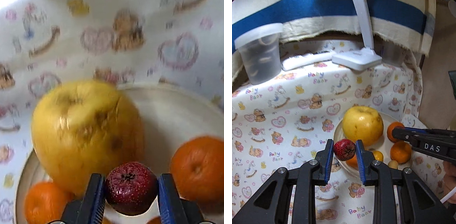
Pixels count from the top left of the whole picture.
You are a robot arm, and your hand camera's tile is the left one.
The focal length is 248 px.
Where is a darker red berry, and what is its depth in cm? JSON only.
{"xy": [130, 194], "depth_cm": 11.3}
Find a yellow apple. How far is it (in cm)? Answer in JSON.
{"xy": [87, 135], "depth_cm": 15.2}
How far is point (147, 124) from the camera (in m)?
0.224
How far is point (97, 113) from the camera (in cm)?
15.7
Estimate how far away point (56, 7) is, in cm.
17.6
